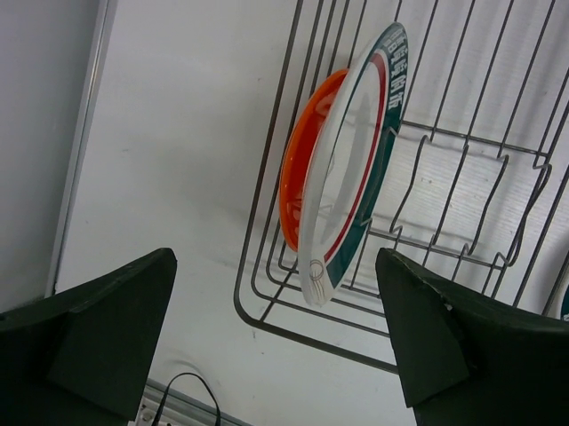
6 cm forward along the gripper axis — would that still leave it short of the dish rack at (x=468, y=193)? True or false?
true
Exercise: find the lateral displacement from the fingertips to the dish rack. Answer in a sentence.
My estimate is 18.2 cm to the right.
